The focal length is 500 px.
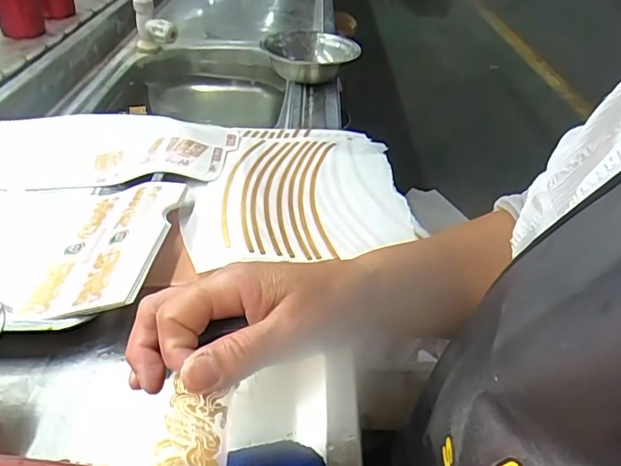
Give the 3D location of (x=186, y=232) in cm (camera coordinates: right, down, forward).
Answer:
(-12.8, 0.0, 51.6)

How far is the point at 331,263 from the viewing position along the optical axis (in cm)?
28.2

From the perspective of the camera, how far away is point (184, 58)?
103.3 cm

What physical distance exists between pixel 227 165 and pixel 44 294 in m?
0.25

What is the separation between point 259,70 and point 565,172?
32.34 inches

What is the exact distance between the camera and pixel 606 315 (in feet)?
0.56

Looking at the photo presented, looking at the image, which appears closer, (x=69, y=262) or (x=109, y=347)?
(x=109, y=347)

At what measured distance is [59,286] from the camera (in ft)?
1.41

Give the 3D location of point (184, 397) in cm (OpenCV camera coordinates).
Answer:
(-5.9, 7.7, 23.5)

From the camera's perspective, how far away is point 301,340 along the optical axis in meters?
0.25

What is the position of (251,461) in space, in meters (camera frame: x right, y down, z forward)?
(-0.031, 0.122, 0.267)

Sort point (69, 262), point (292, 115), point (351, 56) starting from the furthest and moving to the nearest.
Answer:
point (351, 56), point (292, 115), point (69, 262)

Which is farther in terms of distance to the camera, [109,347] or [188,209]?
[188,209]

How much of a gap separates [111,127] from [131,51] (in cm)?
37.4

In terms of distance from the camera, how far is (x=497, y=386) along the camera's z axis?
8.28 inches

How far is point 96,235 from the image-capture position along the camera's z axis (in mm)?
487

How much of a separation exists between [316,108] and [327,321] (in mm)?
560

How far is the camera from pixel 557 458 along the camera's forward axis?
0.20 meters

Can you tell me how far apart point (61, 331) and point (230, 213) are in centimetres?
19.9

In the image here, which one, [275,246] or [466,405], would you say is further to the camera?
[275,246]

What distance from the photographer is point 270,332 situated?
0.24 m

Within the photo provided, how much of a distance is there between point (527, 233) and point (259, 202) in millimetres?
279

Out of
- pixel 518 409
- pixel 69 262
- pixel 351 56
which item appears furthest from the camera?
pixel 351 56
